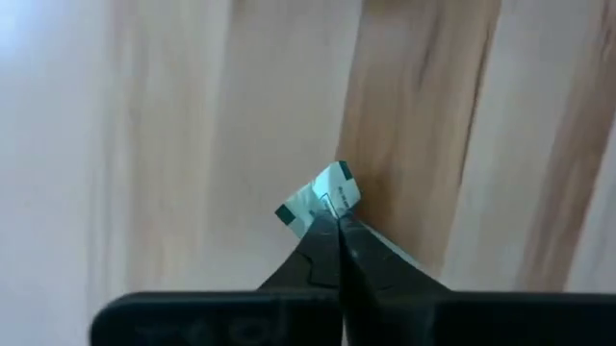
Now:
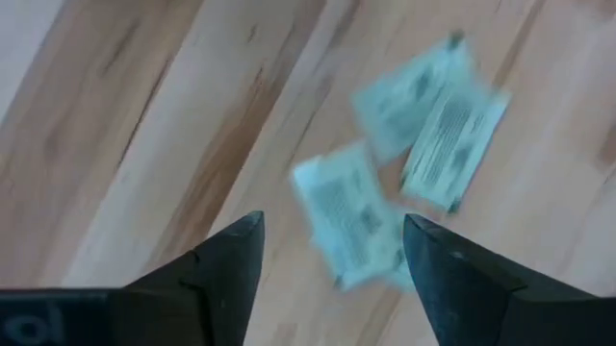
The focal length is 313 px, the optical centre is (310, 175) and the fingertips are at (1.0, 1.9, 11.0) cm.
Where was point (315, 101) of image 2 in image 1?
out of view
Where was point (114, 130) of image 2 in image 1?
[444, 145]
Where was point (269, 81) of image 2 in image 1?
out of view
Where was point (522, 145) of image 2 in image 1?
out of view
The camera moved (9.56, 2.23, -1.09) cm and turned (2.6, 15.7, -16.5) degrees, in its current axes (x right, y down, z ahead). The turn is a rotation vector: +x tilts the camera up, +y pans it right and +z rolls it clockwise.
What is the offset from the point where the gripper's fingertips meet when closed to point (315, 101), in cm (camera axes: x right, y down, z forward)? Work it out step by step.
Match in image 1: out of view, so can't triangulate
Depth by eye ≈ 13.9 cm
Right of the camera = (x − centre x) × depth ÷ focal length = (315 − 310) × 13.9 ÷ 313 = 0.2 cm
Down from the camera = (y − centre y) × depth ÷ focal length = (101 − 175) × 13.9 ÷ 313 = -3.3 cm
Offset = (right, down, depth) − fingertips = (0.2, -3.3, 13.9) − (1.0, 1.9, 11.0) = (-0.8, -5.2, 2.9) cm
Between the fingers? no
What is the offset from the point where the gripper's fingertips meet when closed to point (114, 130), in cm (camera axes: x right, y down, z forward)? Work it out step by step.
Match in image 1: (444, 145)
Lens distortion: small
Without the rotation = (444, 145) rotated by (-2.6, -15.7, 16.5) degrees = (353, 185)
Parallax in x = 353 − 114 = 239 px
Pixels from centre = 353 − 310 = 43 px
Depth = (focal length × move right − pixels from centre × move ahead) ÷ parallax = (313 × 9.56 − 43 × (-1.09)) ÷ 239 = (2992.28 − (-46.87)) ÷ 239 = 3039.15 ÷ 239 = 12.7 cm
Right of the camera ≈ -8.1 cm
Down from the camera ≈ -1.9 cm
Offset = (right, down, depth) − fingertips = (-8.1, -1.9, 12.7) − (1.0, 1.9, 11.0) = (-9.1, -3.8, 1.7) cm
Between the fingers? no
